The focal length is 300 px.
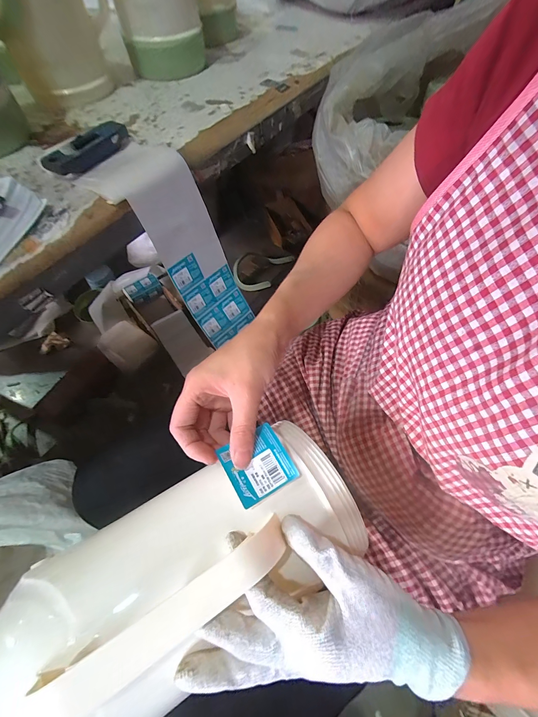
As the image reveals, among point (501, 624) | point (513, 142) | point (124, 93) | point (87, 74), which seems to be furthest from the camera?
point (87, 74)

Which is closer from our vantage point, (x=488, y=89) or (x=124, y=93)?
(x=488, y=89)

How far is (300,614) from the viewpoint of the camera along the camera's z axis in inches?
7.76

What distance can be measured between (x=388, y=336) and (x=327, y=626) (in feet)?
0.791

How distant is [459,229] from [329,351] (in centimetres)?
23.6

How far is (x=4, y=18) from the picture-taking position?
525 millimetres

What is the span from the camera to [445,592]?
30.3 cm

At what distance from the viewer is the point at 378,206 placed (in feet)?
1.039

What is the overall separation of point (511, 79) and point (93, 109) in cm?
66.1

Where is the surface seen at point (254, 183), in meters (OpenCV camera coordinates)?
(-0.062, -0.748, 1.269)

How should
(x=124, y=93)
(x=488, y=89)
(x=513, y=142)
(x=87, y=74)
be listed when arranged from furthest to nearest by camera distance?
(x=87, y=74), (x=124, y=93), (x=488, y=89), (x=513, y=142)

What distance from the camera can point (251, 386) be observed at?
253mm

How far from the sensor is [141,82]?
57.9 centimetres

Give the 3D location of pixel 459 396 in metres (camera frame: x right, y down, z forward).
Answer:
(0.137, 0.028, 0.214)

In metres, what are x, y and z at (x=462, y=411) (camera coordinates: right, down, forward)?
(0.138, 0.038, 0.213)

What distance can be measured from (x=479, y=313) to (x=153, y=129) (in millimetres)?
585

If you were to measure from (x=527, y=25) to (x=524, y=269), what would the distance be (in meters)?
0.142

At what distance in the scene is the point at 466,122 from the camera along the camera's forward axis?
217mm

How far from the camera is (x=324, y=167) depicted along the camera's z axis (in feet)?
1.861

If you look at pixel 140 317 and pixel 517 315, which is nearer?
pixel 517 315

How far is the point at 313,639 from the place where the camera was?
19.0 cm

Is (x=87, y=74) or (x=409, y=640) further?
(x=87, y=74)

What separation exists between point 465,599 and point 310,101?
86.2 cm
